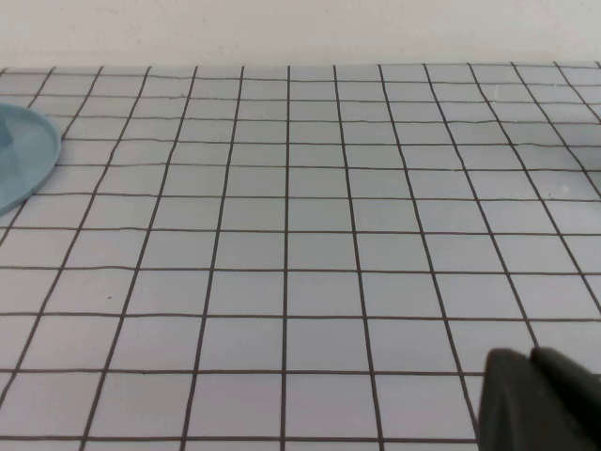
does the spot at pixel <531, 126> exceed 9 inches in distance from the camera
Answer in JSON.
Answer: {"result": true}
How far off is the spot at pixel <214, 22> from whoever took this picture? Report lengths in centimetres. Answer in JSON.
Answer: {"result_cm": 51.9}
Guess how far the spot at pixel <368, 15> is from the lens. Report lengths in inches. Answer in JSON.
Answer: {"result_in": 20.8}
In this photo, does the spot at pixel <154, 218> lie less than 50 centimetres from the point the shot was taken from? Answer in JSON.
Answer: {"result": true}
